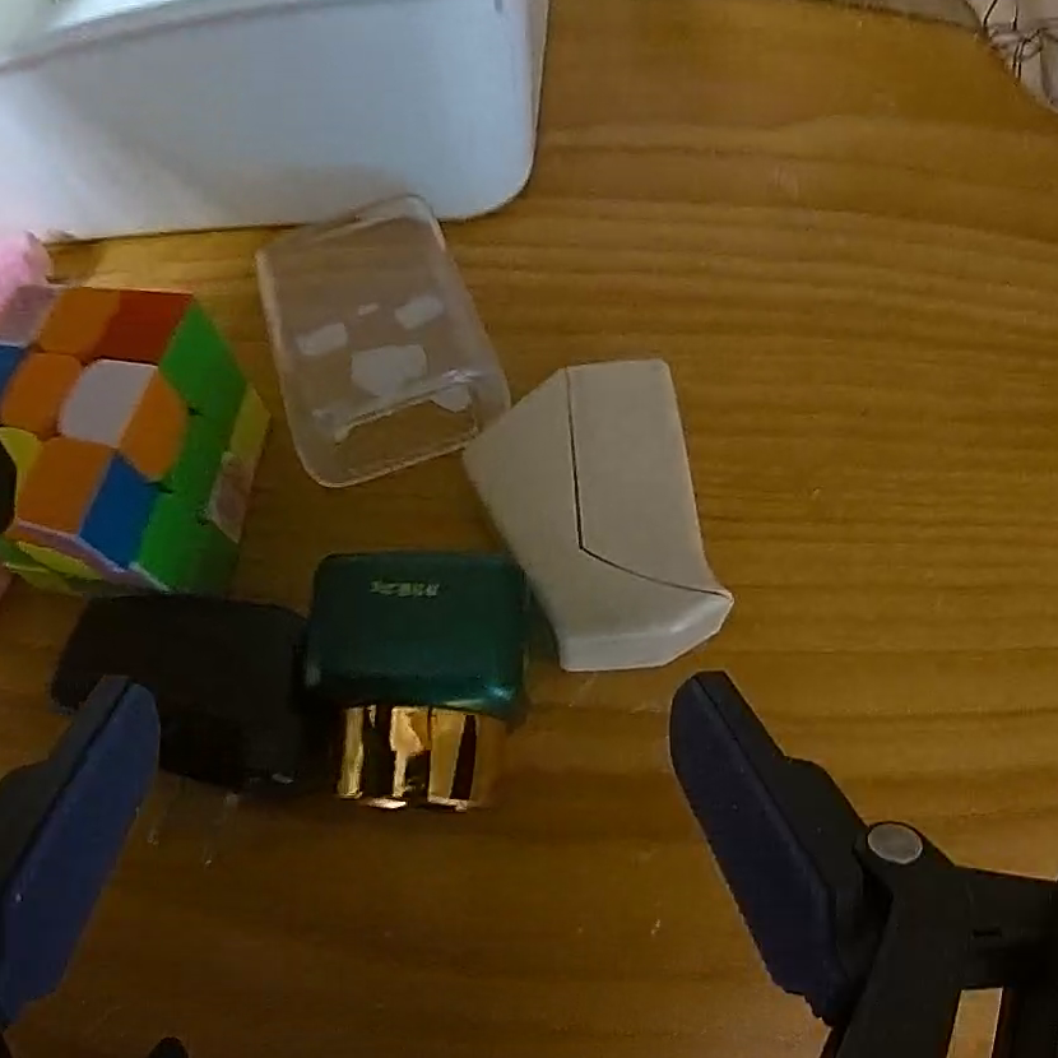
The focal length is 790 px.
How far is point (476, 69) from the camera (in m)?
0.16
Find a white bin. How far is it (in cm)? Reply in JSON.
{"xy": [153, 36], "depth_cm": 15.9}
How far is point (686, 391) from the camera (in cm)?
17.9
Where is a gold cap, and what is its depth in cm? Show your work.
Pixel: (402, 755)
Endpoints: (342, 752), (499, 764)
Span in the image = √((499 - 342)² + (764 - 752)²) = 157 px
Physical span ≈ 2.7 cm
Depth = focal length · physical span / span in the image = 790 · 2.7 / 157 = 13.6 cm
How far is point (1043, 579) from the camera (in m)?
0.14
